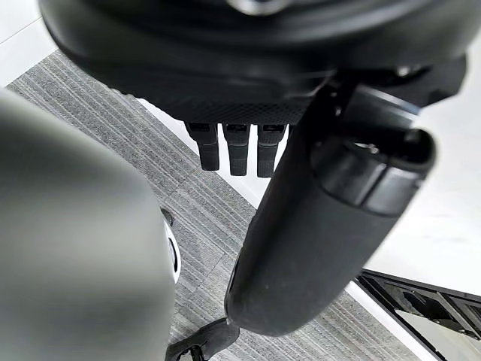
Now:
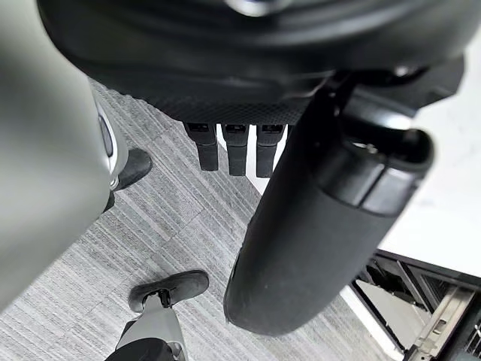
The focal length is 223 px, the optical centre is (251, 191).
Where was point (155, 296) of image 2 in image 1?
[188, 355]
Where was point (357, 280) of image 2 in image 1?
[396, 310]
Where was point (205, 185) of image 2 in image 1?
[223, 229]
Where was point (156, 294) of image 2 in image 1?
[188, 352]
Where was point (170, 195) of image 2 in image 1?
[191, 245]
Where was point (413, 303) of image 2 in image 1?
[462, 331]
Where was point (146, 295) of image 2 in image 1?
[179, 356]
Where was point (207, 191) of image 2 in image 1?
[225, 235]
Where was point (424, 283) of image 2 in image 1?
[470, 312]
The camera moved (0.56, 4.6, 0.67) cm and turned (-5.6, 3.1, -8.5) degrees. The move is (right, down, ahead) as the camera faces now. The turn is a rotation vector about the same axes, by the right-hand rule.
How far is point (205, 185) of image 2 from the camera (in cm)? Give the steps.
In image 1: (223, 229)
Lens distortion: small
With the camera's turn undone = (223, 229) rotated by (5.6, -3.1, 8.5) degrees = (207, 202)
Shift in y = 202 - 185 = 17 px
Pixels from centre = 202 - 191 = 11 px
Depth = (focal length * move down - pixels from centre * move ahead) / shift = (223 * 4.6 - 11 * 0.67) / 17 = (1025.8 - 7.37) / 17 = 1018.43 / 17 = 59.9 cm
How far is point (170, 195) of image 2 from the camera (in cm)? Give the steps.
In image 1: (191, 245)
Lens distortion: small
With the camera's turn undone = (191, 245) rotated by (5.6, -3.1, 8.5) degrees = (173, 213)
Shift in y = 213 - 195 = 18 px
Pixels from centre = 213 - 191 = 22 px
Depth = (focal length * move down - pixels from centre * move ahead) / shift = (223 * 4.6 - 22 * 0.67) / 18 = (1025.8 - 14.74) / 18 = 1011.06 / 18 = 56.2 cm
